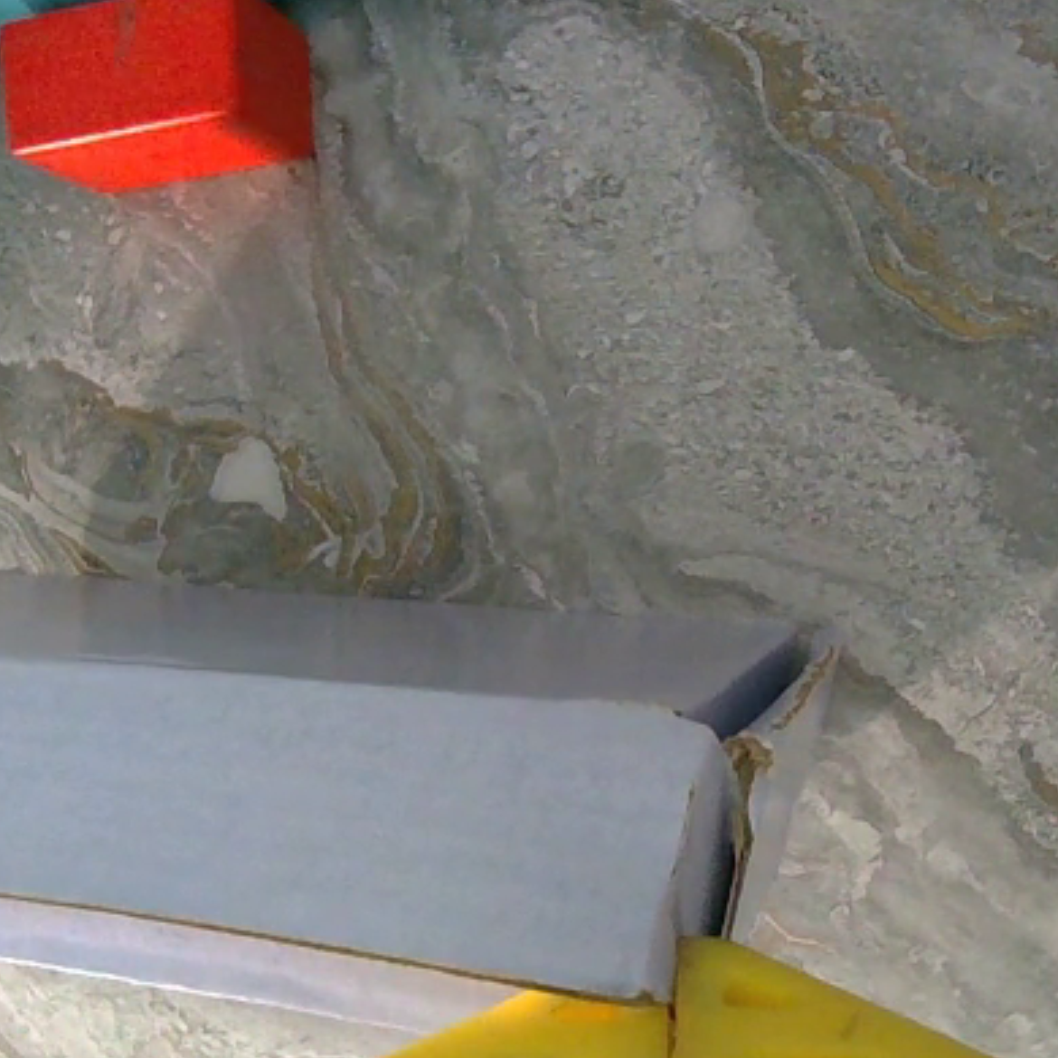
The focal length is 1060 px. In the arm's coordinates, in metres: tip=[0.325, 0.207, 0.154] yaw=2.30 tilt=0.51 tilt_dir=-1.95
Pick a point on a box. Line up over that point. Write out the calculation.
Box: at (364, 809)
Going straight down, the gripper lands at: (825, 766)
Offset right in the picture ≈ -0.026 m
Offset up in the picture ≈ 0.018 m (measured in the arm's xy plane; from this camera angle, the point appears below the landing spot)
Picture right, in the arm's axes = (cos(yaw), sin(yaw)) = (cos(2.30), sin(2.30)) = (-0.666, 0.746)
Picture up, in the arm's axes = (-sin(yaw), cos(yaw)) = (-0.746, -0.666)
Move = offset right · picture right + offset up · picture up = -0.026 · (-0.666, 0.746) + 0.018 · (-0.746, -0.666) = (0.004, -0.031) m
Target = tip + move = (0.325, 0.207) + (0.004, -0.031) = (0.329, 0.176) m
Length of the move = √(0.004² + (-0.031)²) = 0.031 m
Lined up to begin with (within 0.02 m)? 0.031 ≥ 0.02, so no
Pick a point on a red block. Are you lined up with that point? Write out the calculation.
Red block: at (177, 82)
Going straight down, the gripper lands at: (825, 766)
Offset right in the picture ≈ -0.130 m
Offset up in the picture ≈ 0.149 m
Picture right, in the arm's axes = (cos(yaw), sin(yaw)) = (cos(2.30), sin(2.30)) = (-0.666, 0.746)
Picture up, in the arm's axes = (-sin(yaw), cos(yaw)) = (-0.746, -0.666)
Move = offset right · picture right + offset up · picture up = -0.130 · (-0.666, 0.746) + 0.149 · (-0.746, -0.666) = (-0.025, -0.196) m
Target = tip + move = (0.325, 0.207) + (-0.025, -0.196) = (0.300, 0.011) m
Length of the move = √((-0.025)² + (-0.196)²) = 0.198 m
Lined up (within 0.02 m)? 0.198 ≥ 0.02, so no
